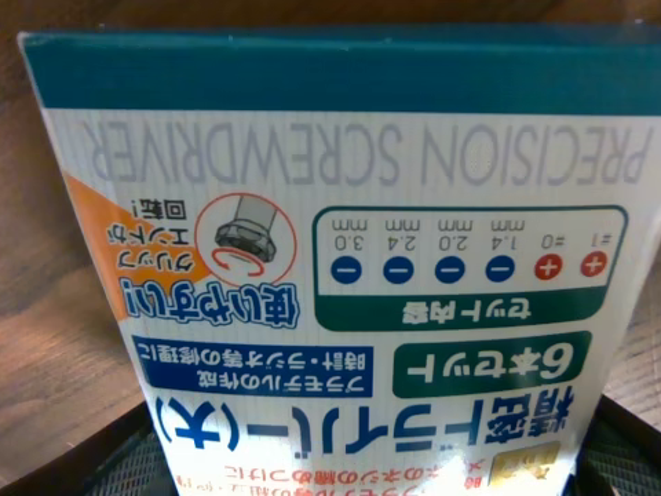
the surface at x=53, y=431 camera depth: 110 mm
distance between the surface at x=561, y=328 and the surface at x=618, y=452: 23 mm
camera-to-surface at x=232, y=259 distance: 55 mm
